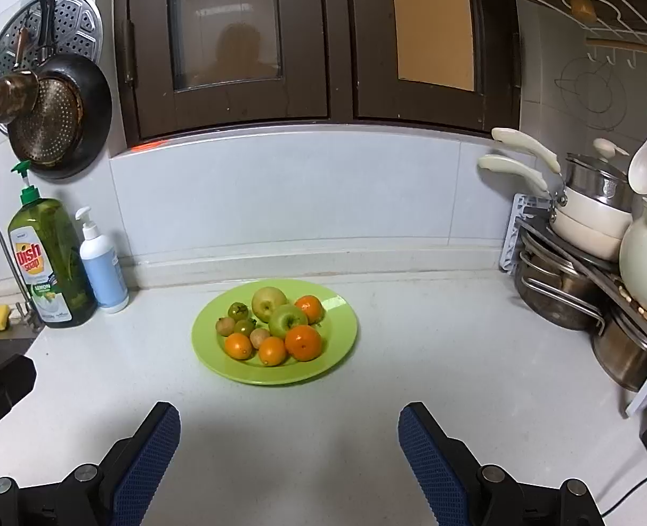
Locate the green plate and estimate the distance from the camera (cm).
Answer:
(340, 343), 39.6 cm

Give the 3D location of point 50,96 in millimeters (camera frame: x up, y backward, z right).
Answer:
(286, -331, -405)

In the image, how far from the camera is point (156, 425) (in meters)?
0.086

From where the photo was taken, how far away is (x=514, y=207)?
53.6 centimetres

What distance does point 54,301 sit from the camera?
403 millimetres

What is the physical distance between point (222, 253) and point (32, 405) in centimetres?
40.0

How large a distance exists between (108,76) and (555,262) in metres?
0.781

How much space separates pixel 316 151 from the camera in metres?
0.498

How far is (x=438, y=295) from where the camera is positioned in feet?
1.727

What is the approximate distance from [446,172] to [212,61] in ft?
1.455

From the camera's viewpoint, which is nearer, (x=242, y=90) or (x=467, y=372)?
(x=467, y=372)

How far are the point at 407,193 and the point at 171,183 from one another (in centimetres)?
39.2

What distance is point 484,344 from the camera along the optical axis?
1.373 feet

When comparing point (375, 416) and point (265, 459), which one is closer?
point (265, 459)

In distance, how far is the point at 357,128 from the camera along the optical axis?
51.2 cm

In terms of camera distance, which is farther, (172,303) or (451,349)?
(172,303)

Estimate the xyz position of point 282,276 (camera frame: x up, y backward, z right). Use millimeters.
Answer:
(-24, -572, -71)

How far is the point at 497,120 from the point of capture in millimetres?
560
